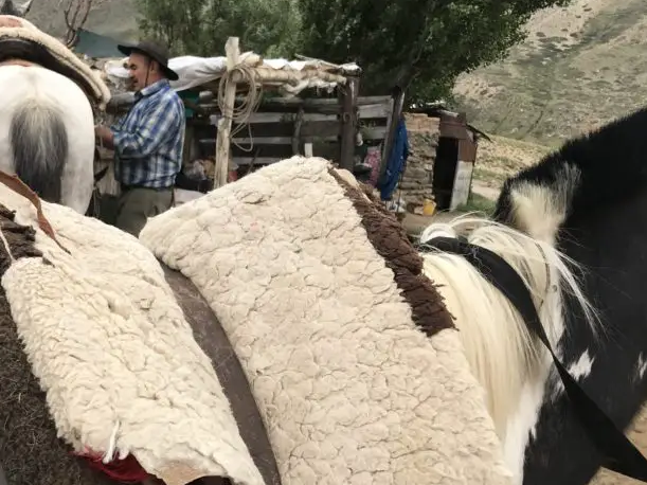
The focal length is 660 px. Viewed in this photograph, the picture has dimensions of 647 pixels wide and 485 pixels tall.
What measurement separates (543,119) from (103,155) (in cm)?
2692

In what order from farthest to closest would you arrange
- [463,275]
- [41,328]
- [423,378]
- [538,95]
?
[538,95], [463,275], [423,378], [41,328]

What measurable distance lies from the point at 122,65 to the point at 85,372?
6467mm

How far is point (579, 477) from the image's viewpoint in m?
1.46

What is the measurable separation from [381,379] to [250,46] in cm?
2056

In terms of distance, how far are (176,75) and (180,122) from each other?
1.17 ft

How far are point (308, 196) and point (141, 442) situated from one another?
2.04 feet

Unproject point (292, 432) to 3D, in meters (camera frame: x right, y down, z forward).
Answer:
(-0.05, 0.30, 1.03)

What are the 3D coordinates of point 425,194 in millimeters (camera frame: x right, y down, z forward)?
(1761, -856, 11976)

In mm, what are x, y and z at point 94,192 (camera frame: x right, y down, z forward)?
(-1891, -417, 5231)

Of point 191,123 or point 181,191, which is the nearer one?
point 181,191

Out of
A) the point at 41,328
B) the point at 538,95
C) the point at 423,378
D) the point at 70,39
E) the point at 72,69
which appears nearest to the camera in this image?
the point at 41,328

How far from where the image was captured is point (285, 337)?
1104 millimetres

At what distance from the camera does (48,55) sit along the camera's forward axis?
4.02 meters

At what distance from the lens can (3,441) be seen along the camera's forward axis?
767 millimetres

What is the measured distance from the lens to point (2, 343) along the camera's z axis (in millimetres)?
814

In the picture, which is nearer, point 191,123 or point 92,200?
point 92,200

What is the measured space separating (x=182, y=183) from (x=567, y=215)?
5551 millimetres

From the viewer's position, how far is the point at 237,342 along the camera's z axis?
113cm

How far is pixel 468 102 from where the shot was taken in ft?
103

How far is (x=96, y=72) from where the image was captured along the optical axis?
4.47 metres

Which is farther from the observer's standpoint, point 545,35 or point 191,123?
point 545,35

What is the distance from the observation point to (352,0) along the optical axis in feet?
41.4
